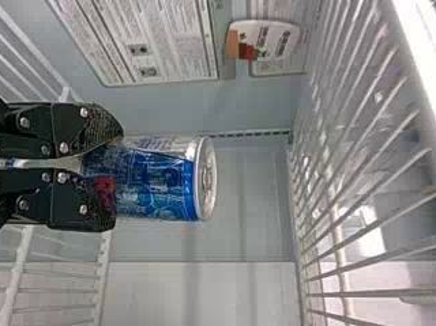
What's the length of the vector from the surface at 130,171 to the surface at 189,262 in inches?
~11.0 in

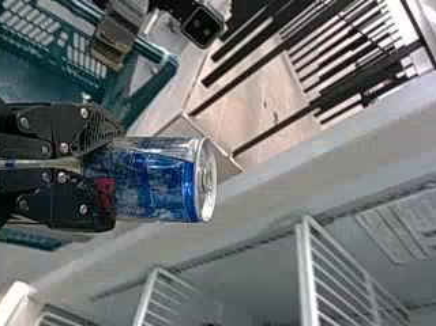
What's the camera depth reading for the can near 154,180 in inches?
~7.4 in

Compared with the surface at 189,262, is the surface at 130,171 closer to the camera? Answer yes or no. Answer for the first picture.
yes

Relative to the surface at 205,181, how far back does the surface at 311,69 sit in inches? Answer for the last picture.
~140.3 in

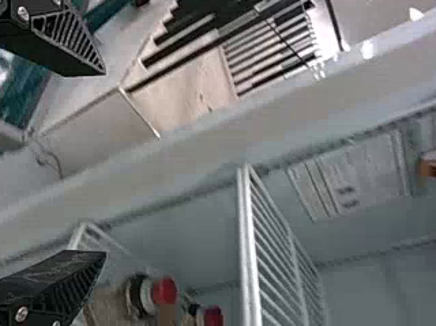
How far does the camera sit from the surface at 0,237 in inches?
~20.4 in

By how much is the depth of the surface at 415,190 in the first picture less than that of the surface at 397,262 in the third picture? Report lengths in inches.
4.3 in

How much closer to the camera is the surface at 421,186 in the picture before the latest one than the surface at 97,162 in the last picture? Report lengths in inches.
42.8 in

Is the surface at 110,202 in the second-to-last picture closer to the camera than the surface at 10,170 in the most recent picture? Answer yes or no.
yes

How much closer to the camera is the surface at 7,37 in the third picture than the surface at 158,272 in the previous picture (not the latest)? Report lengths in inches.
15.0 in

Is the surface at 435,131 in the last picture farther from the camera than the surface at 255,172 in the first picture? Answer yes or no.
no

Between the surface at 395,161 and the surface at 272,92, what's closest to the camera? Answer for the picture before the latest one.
the surface at 395,161

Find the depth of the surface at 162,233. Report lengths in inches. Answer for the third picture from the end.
~17.8 in

